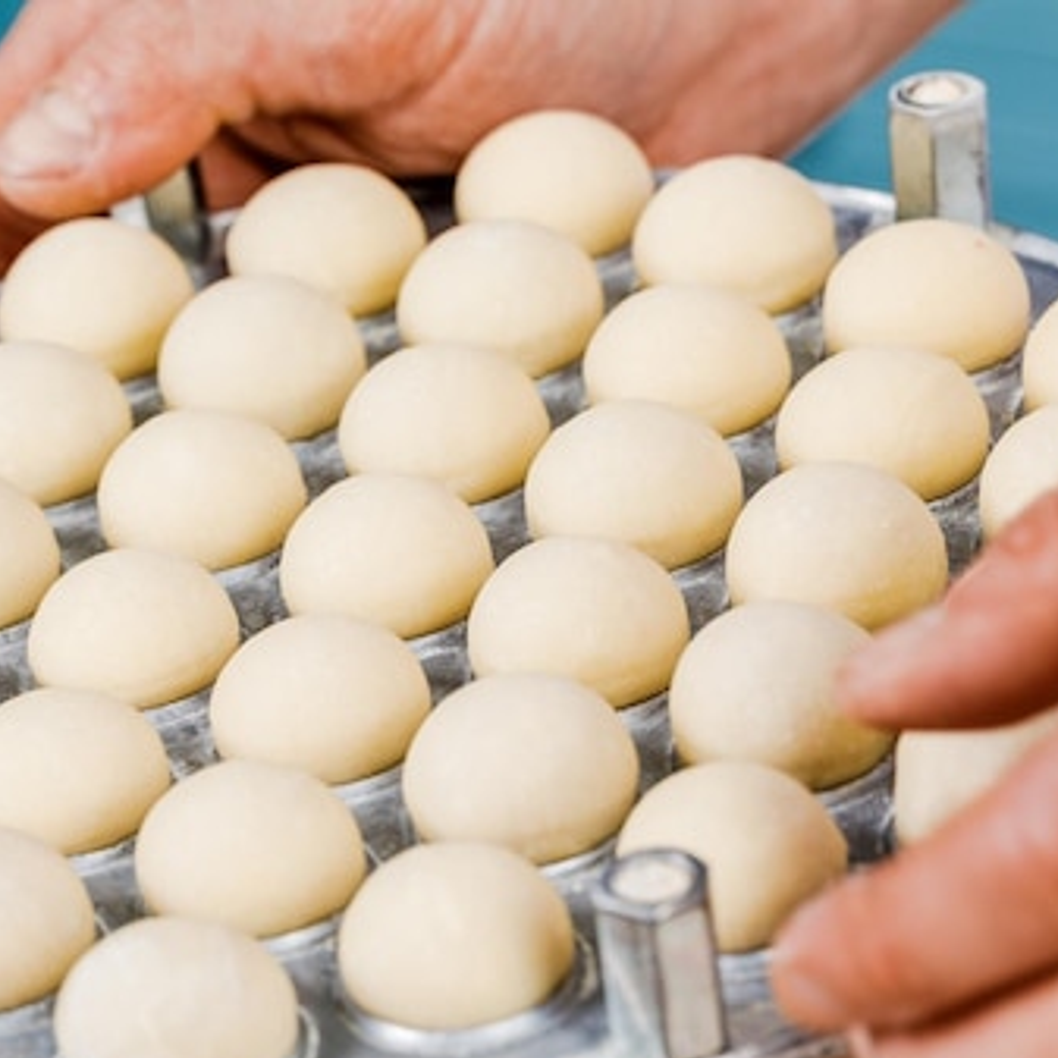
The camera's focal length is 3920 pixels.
Do you know how wide the pale dough @ (522, 767) is?
31 millimeters

Kindly provide the distance between the pale dough @ (522, 767) and the raw dough ball @ (174, 1015).
63 millimeters

